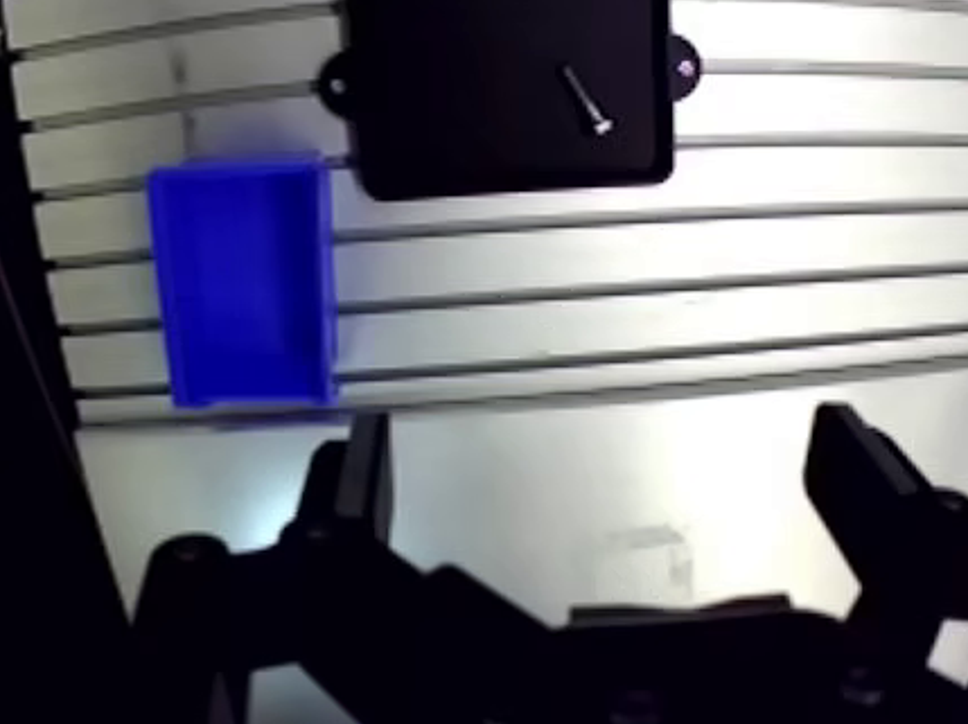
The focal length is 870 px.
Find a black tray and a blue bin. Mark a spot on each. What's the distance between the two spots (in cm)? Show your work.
Black tray: pixel (447, 75), depth ≈ 52.4 cm
Blue bin: pixel (247, 280), depth ≈ 57.0 cm
Difference across the image ≈ 18.4 cm
Depth difference = 57.0 − 52.4 = 4.6 cm
Total distance = √(difference across the image² + depth difference²) = √(18.4² + 4.6²) = 19.0 cm
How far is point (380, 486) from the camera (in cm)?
14.5
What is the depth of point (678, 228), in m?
0.571
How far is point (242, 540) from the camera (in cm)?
63.1
